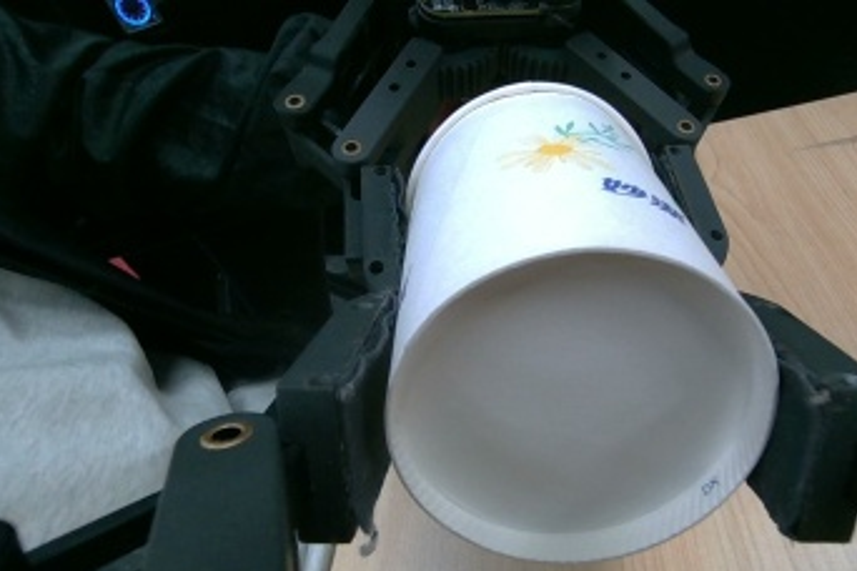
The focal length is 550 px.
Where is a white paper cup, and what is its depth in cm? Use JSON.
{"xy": [582, 379], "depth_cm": 7.5}
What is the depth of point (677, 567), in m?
0.22
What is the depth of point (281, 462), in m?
0.06
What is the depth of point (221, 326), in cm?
32.6
